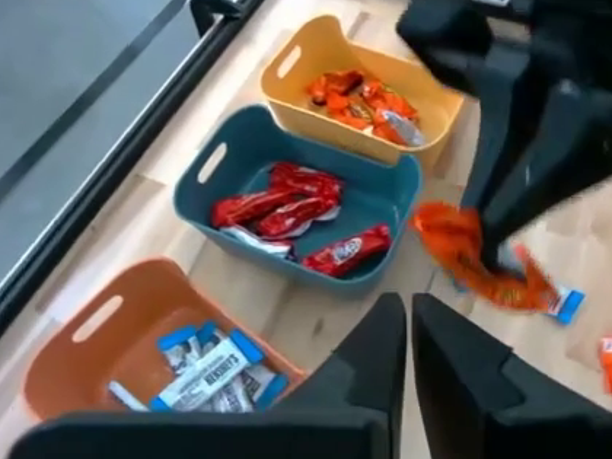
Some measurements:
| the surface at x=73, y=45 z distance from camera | 211.0 cm |
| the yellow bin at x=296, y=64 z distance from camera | 54.1 cm |
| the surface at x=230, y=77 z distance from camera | 61.7 cm |
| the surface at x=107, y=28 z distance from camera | 214.2 cm |
